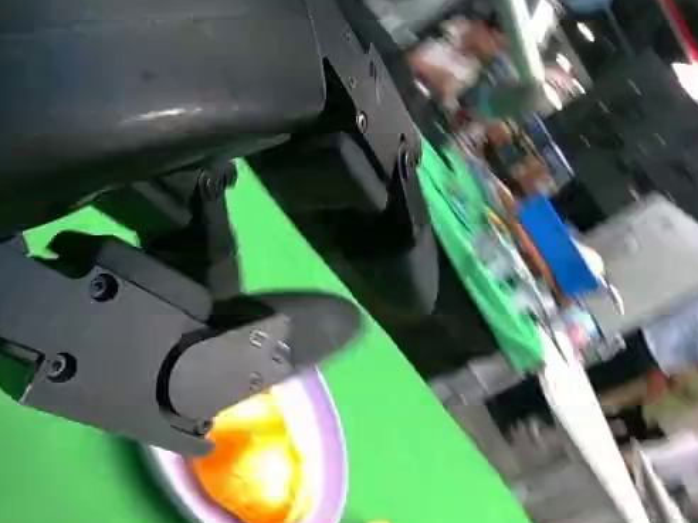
Ranking the plate at x=327, y=474 and the spot at x=525, y=235 by distance from the camera, which comes out farther? spot at x=525, y=235
Is it the spot at x=646, y=99 or the spot at x=444, y=474 that's closer to the camera? spot at x=444, y=474
Order the spot at x=111, y=452 and the spot at x=488, y=356 by distance to the camera: which is closest? spot at x=111, y=452
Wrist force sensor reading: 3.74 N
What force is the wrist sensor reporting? The wrist sensor is reporting a force of 3.74 N.
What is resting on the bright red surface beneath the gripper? The surface is green, not red; a round dish is on it
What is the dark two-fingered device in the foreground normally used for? Gripping and picking up objects
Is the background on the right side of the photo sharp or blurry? Blurry
